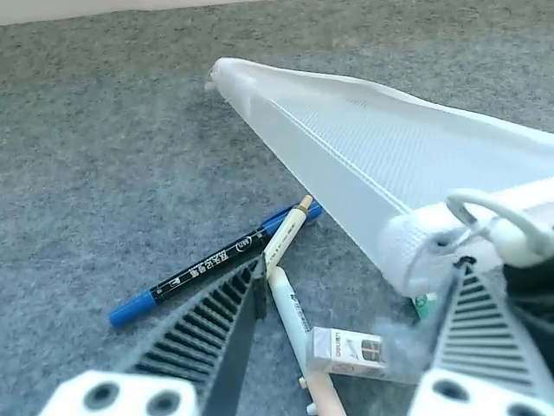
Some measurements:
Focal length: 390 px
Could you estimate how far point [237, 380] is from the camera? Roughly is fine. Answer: Roughly 4 in from the viewpoint.
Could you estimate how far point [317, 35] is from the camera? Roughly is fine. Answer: Roughly 16 in from the viewpoint.
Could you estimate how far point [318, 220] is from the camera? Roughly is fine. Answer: Roughly 10 in from the viewpoint.
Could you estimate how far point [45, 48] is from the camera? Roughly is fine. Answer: Roughly 16 in from the viewpoint.
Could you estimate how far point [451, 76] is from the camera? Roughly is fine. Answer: Roughly 14 in from the viewpoint.
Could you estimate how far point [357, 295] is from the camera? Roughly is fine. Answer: Roughly 9 in from the viewpoint.
